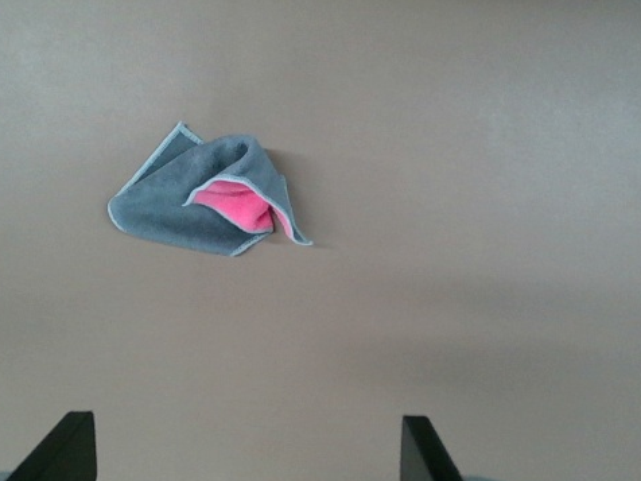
Could you estimate how far the spot at <155, 82> is from the camera?
A) 20.6 in
B) 39.2 in
C) 142.1 in
D) 74.6 in
A

what is distance of the spot at <560, 361> to the camera
A) 23.7 in
B) 13.5 in
C) 41.6 in
A

Along the viewing direction, how far away is the spot at <560, 159>?
A) 22.3 in
B) 6.4 in
C) 11.9 in
A

Measure the spot at <170, 318> to the spot at <256, 311>, straight line.
A) 12.9 in
B) 6.9 in
C) 23.9 in
D) 3.7 in
D

Quick one: depth of the spot at <256, 311>?
A) 10.6 in
B) 5.1 in
C) 22.3 in
C

Estimate how far from the lens the spot at <414, 306> is.
A) 22.8 in
B) 13.3 in
A

